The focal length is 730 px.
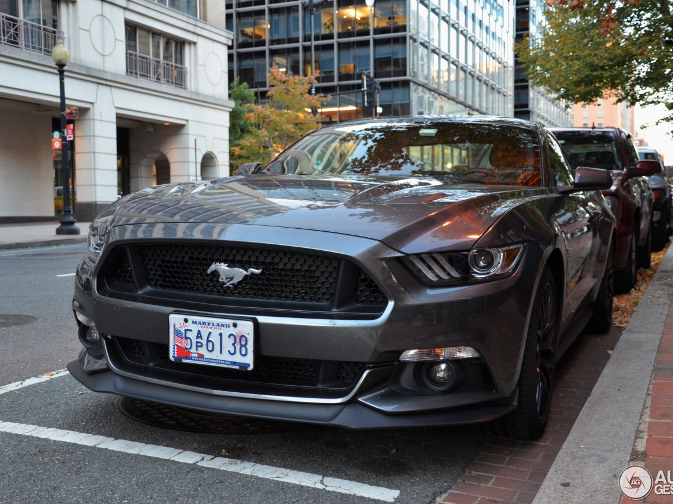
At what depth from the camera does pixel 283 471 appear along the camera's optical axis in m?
2.93

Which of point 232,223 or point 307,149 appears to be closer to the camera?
point 232,223

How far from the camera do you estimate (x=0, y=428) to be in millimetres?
3400

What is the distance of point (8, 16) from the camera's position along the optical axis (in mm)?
23559

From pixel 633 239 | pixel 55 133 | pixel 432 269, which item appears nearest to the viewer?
pixel 432 269

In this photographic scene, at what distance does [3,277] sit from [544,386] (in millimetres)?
8351

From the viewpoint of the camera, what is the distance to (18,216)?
2710cm

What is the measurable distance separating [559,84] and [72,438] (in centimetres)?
2205

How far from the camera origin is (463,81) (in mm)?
63425

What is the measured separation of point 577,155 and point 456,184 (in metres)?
6.30

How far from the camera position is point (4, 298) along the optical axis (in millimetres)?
7736

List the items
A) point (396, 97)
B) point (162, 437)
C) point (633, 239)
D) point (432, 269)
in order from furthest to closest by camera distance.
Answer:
point (396, 97), point (633, 239), point (162, 437), point (432, 269)

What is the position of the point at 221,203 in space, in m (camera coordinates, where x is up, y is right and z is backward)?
(0.22, -0.52, -3.24)

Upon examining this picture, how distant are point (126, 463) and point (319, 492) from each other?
0.83 m

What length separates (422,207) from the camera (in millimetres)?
3053

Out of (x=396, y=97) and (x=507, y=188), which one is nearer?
(x=507, y=188)

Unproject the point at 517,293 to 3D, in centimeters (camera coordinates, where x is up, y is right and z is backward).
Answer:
(-17, 73, -293)

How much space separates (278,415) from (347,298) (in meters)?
0.52

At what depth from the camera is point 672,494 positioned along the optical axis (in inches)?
106

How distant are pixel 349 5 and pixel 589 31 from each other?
3518cm

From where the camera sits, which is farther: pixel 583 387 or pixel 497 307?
pixel 583 387

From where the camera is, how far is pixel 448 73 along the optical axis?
59.7 metres

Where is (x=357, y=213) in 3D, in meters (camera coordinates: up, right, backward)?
(0.16, 0.09, -3.00)
